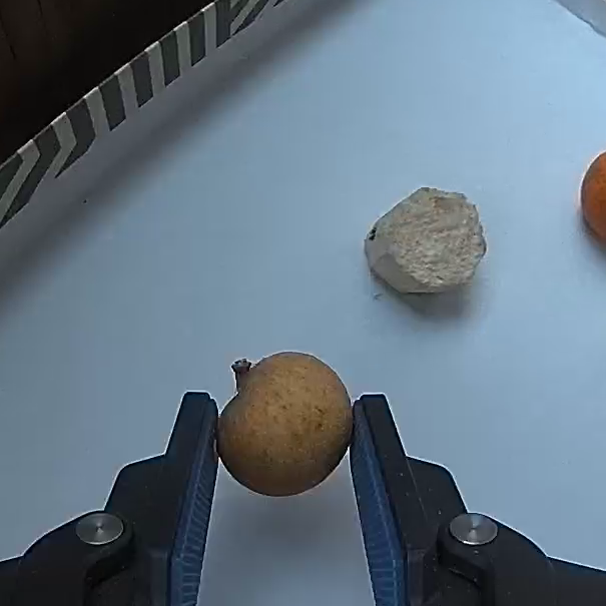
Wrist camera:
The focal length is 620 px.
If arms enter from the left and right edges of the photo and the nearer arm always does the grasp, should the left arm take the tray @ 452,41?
no

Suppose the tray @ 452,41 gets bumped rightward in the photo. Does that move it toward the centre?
no

